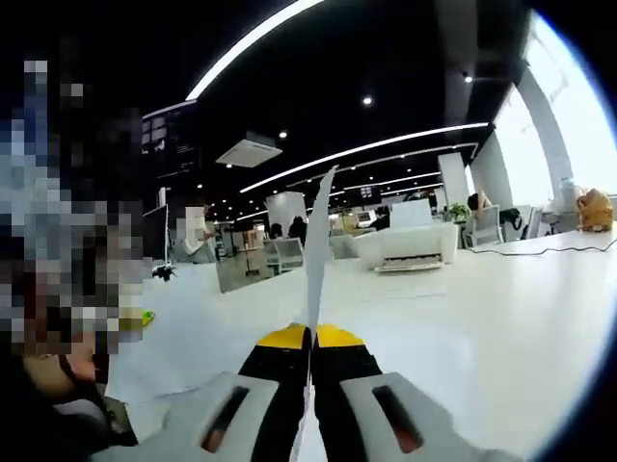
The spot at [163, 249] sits 64.5 cm from the camera.
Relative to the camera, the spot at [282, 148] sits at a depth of 380.7 cm.
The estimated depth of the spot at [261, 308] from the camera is 54.7 cm.
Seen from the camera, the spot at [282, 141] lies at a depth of 358.0 cm.
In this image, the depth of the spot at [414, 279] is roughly 56.6 cm.
